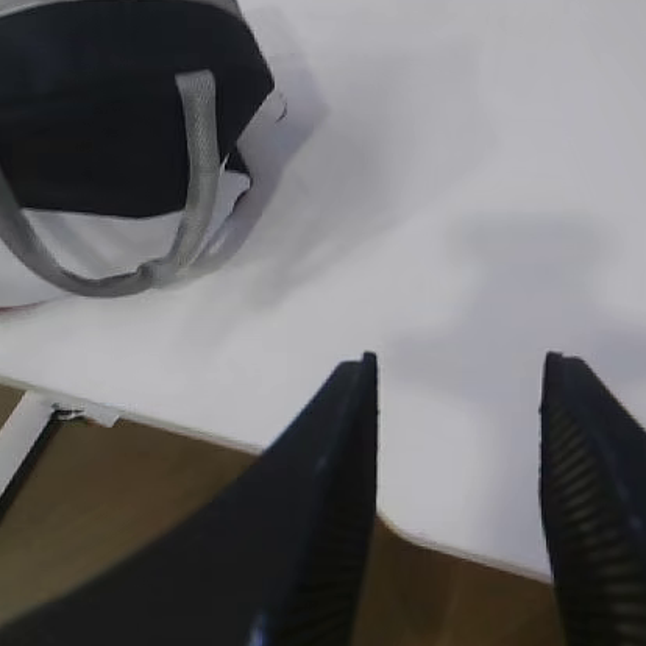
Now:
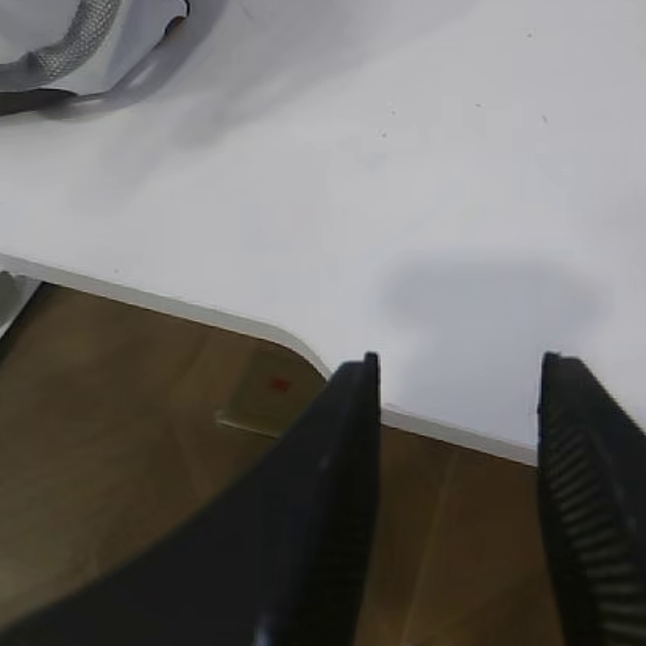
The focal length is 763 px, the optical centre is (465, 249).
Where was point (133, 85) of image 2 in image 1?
[211, 253]
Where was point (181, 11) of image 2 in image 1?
[246, 186]
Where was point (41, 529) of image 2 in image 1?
[112, 566]
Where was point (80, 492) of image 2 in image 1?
[145, 531]
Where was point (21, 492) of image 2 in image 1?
[93, 532]
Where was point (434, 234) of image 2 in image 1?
[453, 383]
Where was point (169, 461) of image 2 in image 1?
hidden
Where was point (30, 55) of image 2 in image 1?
[143, 267]
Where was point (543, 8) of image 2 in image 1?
[543, 165]
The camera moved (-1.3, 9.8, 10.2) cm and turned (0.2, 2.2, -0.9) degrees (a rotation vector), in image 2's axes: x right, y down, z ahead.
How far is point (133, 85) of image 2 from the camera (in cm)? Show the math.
Match in image 1: (211, 253)
Lens distortion: small
With the camera's turn undone = (211, 253) rotated by (-0.2, -2.2, 0.9) degrees = (178, 251)
Shift in y = 251 - 85 = 166 px
Pixels from centre = 251 - 249 = 2 px
Depth = (focal length · move down - pixels from centre · move ahead) / shift = (763 · 9.8 - 2 · 10.2) / 166 = (7477.4 - 20.4) / 166 = 7457 / 166 = 44.9 cm
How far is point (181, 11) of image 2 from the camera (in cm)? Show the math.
Match in image 1: (246, 186)
Lens distortion: small
With the camera's turn undone = (246, 186) rotated by (-0.2, -2.2, 0.9) degrees = (215, 184)
Shift in y = 184 - 11 = 173 px
Pixels from centre = 184 - 249 = -65 px
Depth = (focal length · move down - pixels from centre · move ahead) / shift = (763 · 9.8 - (-65) · 10.2) / 173 = (7477.4 - (-663)) / 173 = 8140.4 / 173 = 47.1 cm
